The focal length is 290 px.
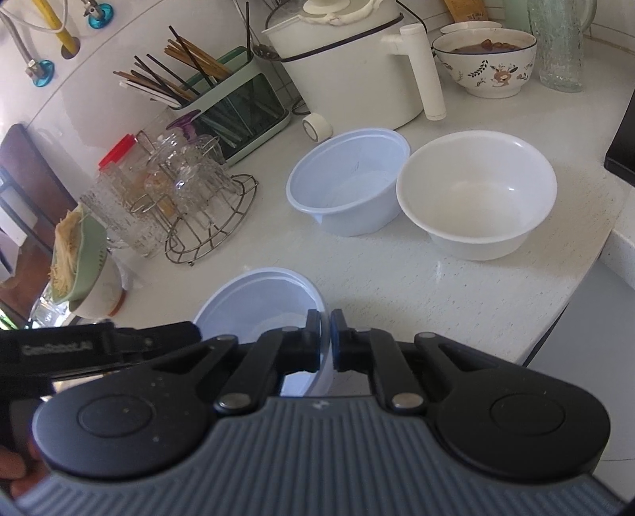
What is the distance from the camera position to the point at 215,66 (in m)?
0.38

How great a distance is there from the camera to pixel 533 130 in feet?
0.80

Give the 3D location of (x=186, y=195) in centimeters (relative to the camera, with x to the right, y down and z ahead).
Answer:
(-15.0, -5.3, 30.1)

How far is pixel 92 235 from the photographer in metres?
0.32

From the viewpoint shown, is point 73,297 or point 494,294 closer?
point 494,294

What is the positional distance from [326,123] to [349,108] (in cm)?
4.2

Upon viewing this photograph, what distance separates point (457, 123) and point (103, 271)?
20.17 inches

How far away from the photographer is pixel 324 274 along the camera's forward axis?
0.25m

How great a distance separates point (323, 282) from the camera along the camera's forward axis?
24.4 centimetres

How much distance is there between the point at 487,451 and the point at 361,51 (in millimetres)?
333

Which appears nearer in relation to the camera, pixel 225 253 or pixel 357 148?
pixel 357 148

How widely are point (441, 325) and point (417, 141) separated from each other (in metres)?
0.22

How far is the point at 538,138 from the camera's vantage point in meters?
0.23

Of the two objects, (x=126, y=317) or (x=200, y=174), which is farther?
(x=126, y=317)

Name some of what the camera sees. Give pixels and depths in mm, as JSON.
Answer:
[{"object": "white bowl", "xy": [476, 195], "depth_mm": 228}]

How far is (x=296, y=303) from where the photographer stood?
19.3 centimetres

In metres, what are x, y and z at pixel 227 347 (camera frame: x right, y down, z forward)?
(-0.029, 0.032, 0.084)

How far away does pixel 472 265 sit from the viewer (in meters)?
0.19
